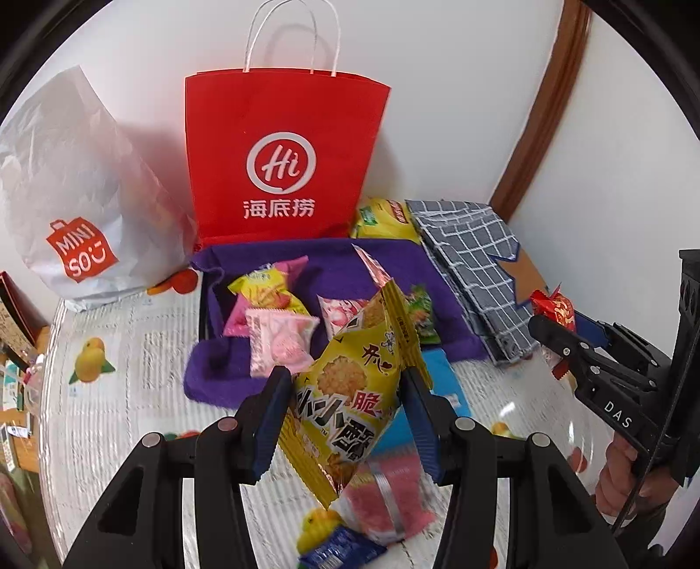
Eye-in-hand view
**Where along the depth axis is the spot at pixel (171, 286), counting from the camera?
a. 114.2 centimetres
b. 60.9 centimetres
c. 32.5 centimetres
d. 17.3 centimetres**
c. 32.5 centimetres

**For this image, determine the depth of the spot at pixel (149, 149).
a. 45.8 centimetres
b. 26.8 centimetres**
b. 26.8 centimetres

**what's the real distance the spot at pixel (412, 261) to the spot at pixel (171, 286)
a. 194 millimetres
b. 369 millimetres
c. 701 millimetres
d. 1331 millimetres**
b. 369 millimetres

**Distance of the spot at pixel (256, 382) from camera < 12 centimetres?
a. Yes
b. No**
b. No

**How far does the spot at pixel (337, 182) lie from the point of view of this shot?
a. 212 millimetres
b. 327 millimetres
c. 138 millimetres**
b. 327 millimetres

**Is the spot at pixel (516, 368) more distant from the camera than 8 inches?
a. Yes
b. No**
a. Yes

